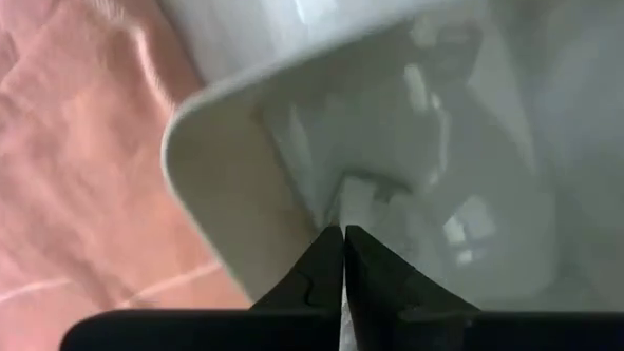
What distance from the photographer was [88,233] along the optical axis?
0.717 ft

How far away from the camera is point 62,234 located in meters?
0.221

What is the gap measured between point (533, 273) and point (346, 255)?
6.40 inches

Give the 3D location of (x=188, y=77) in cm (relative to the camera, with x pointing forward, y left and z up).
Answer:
(15.8, 5.7, 4.5)

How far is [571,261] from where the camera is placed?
19.1 centimetres

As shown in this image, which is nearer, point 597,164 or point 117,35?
point 117,35

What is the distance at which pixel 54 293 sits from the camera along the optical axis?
10.11 inches

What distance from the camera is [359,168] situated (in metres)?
0.180

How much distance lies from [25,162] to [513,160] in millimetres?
264

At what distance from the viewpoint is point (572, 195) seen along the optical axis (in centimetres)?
16.9

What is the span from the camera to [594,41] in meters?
0.141

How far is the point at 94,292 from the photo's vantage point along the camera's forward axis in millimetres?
247

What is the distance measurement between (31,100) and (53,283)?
0.151m

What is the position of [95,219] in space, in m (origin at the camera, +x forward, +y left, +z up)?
(0.211, 0.135, -0.028)

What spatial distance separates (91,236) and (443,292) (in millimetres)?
230

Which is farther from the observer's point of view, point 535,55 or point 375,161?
point 375,161

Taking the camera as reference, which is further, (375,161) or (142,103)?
(375,161)
